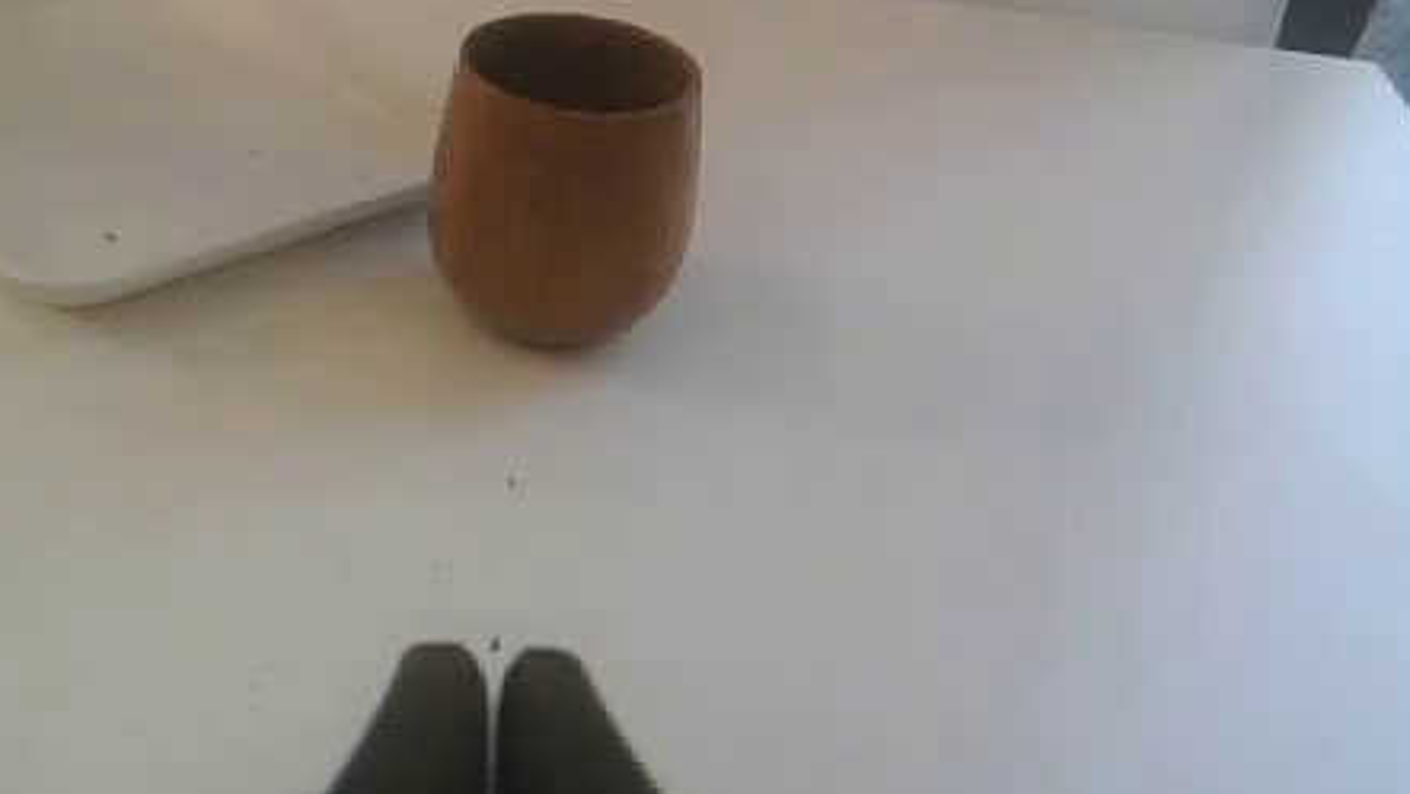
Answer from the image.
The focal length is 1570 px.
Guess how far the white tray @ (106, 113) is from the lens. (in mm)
Roughly 540 millimetres

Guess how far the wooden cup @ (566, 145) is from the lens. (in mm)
Roughly 396 millimetres

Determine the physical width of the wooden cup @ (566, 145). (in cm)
Roughly 7.1 centimetres

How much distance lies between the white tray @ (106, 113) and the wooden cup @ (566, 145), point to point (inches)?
Roughly 8.2 inches

